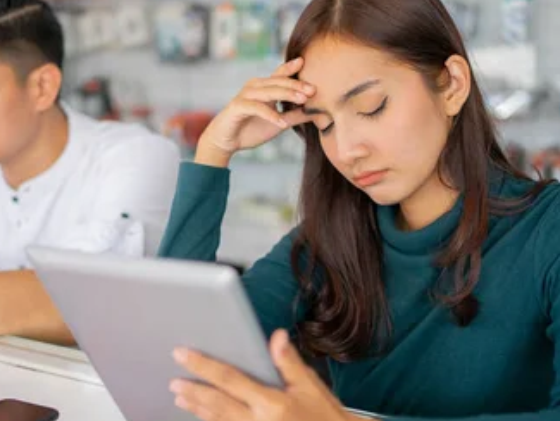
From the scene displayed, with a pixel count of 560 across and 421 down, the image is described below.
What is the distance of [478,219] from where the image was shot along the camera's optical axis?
133 centimetres

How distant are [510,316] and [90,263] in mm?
666

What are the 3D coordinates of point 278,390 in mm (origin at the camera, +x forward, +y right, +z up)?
(821, -2, -155)

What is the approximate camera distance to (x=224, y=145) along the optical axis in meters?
1.46

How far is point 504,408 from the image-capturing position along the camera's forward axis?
134 centimetres

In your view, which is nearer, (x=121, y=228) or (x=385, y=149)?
(x=385, y=149)

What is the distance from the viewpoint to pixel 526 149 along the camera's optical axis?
10.2 ft

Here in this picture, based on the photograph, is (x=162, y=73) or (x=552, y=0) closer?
(x=552, y=0)

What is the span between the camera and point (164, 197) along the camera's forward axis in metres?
2.00

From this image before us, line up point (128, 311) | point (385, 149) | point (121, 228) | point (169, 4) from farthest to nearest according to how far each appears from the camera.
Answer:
point (169, 4), point (121, 228), point (385, 149), point (128, 311)

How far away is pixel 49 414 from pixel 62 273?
0.41 metres

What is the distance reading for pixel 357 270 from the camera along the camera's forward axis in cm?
142

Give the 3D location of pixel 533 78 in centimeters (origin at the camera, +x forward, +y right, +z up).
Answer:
(305, 80, 42)

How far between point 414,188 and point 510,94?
1846 millimetres

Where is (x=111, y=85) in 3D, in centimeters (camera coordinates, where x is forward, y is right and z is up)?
(390, -70, 51)

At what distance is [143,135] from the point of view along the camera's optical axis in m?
2.10

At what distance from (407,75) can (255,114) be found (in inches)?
9.1

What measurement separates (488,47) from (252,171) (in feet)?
3.36

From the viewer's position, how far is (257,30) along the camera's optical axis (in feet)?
11.4

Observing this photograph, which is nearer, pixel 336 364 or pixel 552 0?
pixel 336 364

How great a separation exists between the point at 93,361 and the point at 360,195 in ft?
2.02

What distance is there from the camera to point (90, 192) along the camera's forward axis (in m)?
2.06

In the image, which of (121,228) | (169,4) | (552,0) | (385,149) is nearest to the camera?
(385,149)
